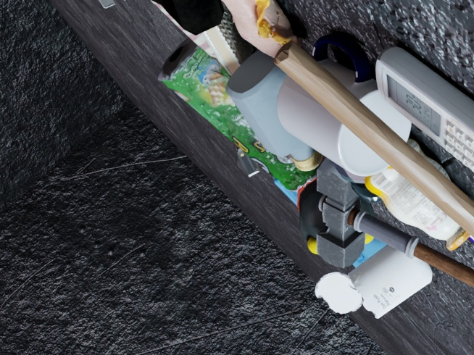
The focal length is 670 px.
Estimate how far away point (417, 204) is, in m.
0.577
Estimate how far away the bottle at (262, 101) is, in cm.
72.7
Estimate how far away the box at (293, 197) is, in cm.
106.8
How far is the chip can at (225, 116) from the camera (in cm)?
79.7
